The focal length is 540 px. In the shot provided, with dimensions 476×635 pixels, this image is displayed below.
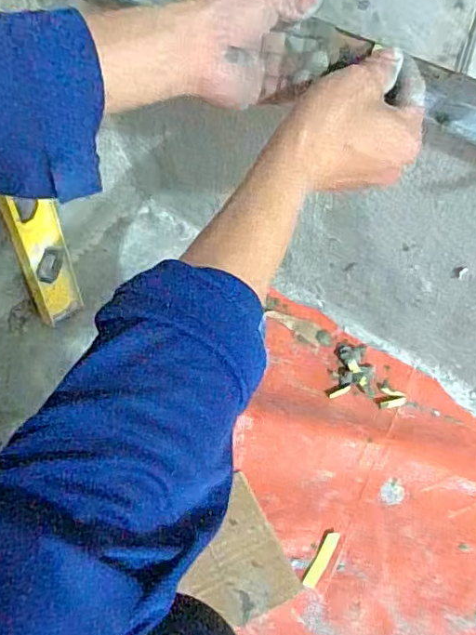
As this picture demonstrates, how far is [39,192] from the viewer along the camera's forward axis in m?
0.370

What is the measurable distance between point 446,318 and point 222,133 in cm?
33.3

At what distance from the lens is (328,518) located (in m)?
0.565

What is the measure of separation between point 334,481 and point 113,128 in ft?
1.714

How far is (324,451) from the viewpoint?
59.8 cm

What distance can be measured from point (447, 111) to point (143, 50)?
0.223 metres

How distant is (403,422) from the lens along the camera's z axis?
0.613 metres

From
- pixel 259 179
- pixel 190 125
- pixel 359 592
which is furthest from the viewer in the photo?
pixel 190 125

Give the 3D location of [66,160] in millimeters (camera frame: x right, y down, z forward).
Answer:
(-107, -97, 358)

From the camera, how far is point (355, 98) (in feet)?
1.106

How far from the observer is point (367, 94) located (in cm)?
33.9

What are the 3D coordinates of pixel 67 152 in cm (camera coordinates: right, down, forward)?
(-10.6, -10.2, 35.6)

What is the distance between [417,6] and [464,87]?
6.7 centimetres

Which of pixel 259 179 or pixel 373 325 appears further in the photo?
pixel 373 325

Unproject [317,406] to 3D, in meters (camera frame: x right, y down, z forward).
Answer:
(0.096, 0.107, 0.631)

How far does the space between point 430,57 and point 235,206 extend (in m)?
0.187

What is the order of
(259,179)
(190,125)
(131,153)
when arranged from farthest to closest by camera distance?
(131,153) > (190,125) > (259,179)

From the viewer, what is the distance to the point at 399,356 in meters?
0.664

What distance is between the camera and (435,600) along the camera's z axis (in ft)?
1.674

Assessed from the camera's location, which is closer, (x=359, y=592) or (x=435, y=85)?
(x=435, y=85)

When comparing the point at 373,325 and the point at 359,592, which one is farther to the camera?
the point at 373,325

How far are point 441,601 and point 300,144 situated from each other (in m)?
0.461

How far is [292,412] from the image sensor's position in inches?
24.56
